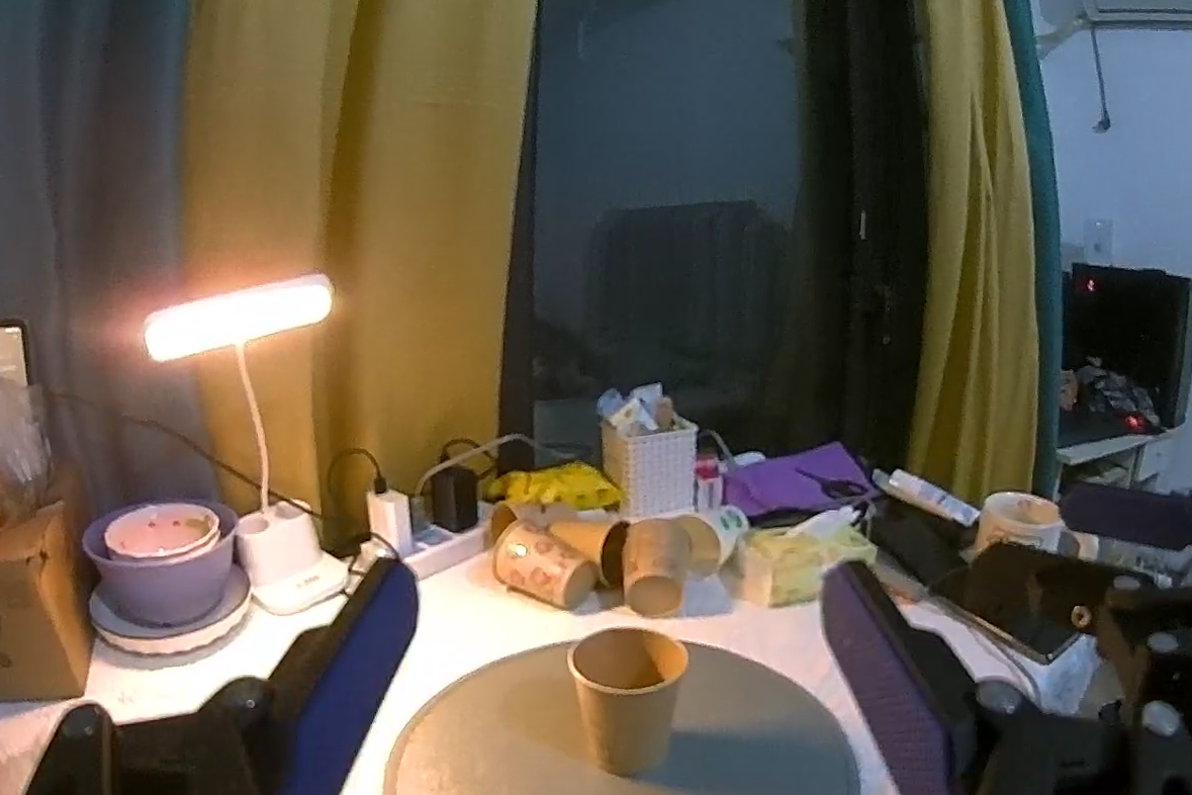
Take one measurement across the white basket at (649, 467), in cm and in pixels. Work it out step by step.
True size: about 11.4 cm
Edge pixels: (605, 471), (694, 466)
Size in the image = sqrt((694 - 605)^2 + (471 - 466)^2) = 89 px
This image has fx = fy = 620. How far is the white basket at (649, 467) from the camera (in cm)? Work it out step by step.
Distance = focal length * true size / size in the image = 620 * 11.4 / 89 = 79.4 cm
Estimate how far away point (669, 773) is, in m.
0.35
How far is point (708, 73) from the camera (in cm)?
105.9
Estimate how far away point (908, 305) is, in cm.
121.2
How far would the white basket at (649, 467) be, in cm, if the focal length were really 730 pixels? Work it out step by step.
Distance = focal length * true size / size in the image = 730 * 11.4 / 89 = 93.5 cm
